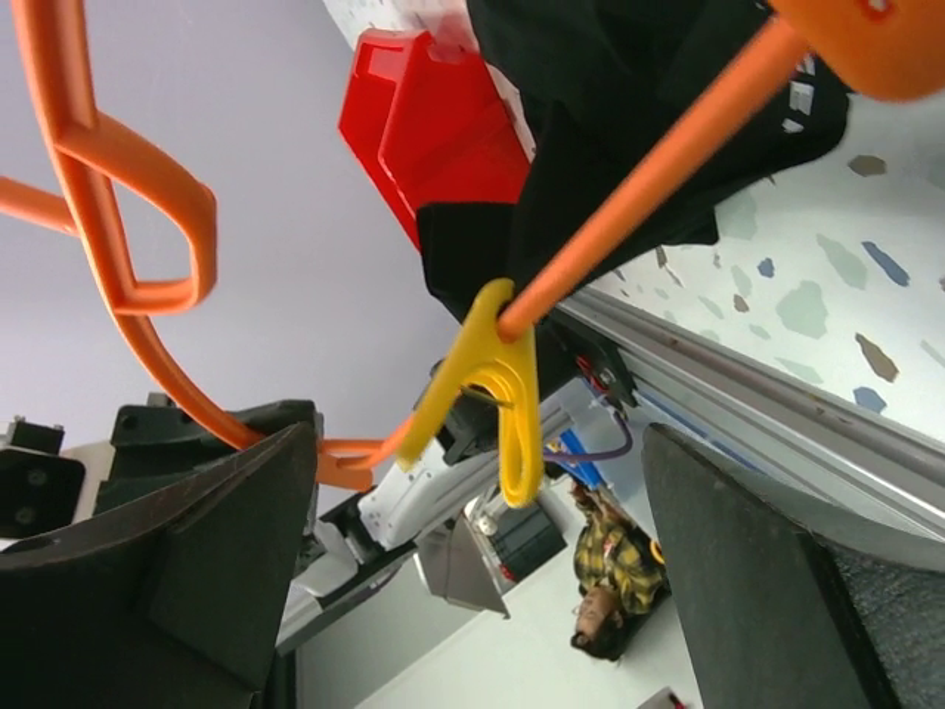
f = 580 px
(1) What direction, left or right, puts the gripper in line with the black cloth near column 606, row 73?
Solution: Right.
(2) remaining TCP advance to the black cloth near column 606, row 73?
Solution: 13.3 cm.
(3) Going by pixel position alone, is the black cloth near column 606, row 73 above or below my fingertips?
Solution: Above.
